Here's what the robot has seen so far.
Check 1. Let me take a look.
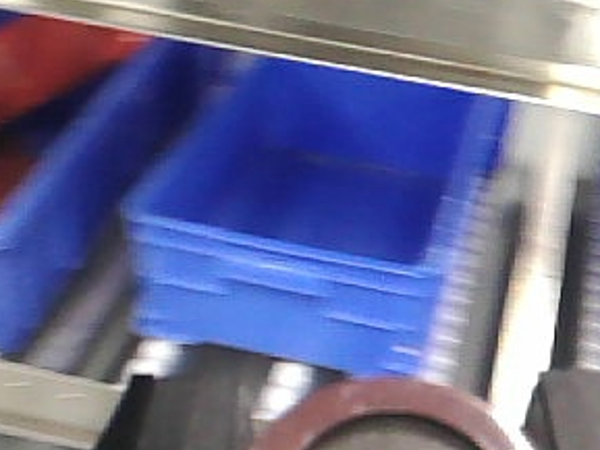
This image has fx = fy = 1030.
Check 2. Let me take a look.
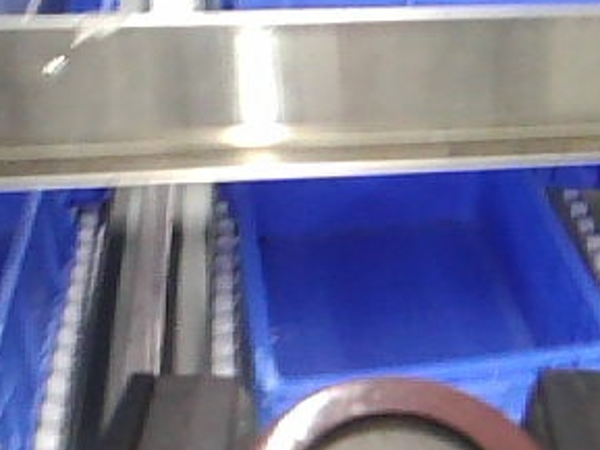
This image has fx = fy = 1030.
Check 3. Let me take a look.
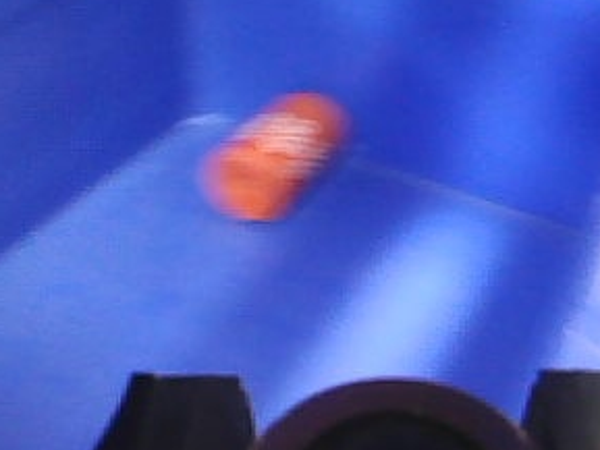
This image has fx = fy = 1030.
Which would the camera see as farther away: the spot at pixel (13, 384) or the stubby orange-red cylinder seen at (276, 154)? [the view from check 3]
the stubby orange-red cylinder seen at (276, 154)
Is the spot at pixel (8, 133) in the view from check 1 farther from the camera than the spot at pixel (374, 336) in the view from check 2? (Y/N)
Y
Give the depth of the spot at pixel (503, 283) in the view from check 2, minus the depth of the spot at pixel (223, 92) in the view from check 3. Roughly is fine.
427 mm
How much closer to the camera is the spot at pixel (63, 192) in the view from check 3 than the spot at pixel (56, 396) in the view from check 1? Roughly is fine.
591 mm
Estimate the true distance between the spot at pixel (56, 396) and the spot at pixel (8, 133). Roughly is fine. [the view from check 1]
371 mm
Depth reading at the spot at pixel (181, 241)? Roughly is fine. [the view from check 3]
554 mm
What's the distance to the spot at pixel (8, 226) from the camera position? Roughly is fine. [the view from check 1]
998 mm
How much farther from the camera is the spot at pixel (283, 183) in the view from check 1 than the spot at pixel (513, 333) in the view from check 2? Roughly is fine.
313 mm
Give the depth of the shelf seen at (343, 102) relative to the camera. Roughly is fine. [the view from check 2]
552 mm
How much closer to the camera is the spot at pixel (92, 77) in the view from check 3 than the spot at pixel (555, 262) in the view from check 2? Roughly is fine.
426 mm
